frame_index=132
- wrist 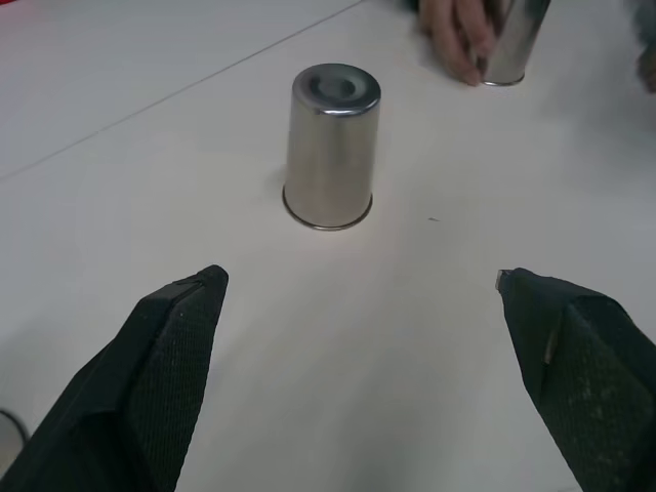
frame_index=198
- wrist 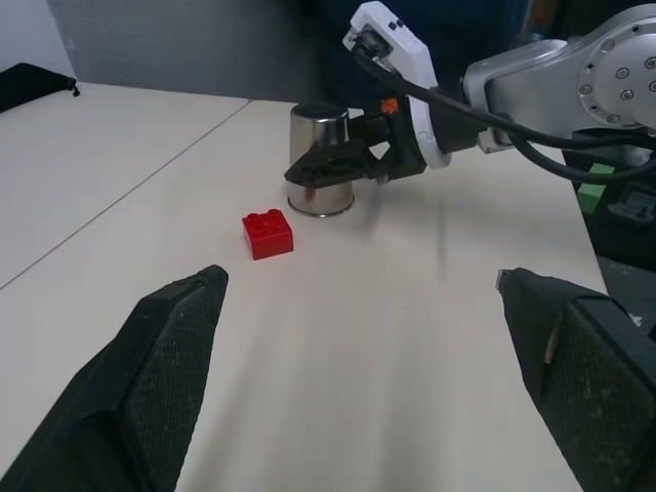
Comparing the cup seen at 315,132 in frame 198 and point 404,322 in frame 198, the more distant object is the cup seen at 315,132 in frame 198.
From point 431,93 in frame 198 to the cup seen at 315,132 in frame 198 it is 10 centimeters.
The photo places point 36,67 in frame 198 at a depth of 60 centimeters.
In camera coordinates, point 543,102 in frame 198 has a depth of 24 centimeters.
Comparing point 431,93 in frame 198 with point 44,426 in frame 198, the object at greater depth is point 431,93 in frame 198.
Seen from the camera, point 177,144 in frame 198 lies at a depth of 46 centimeters.
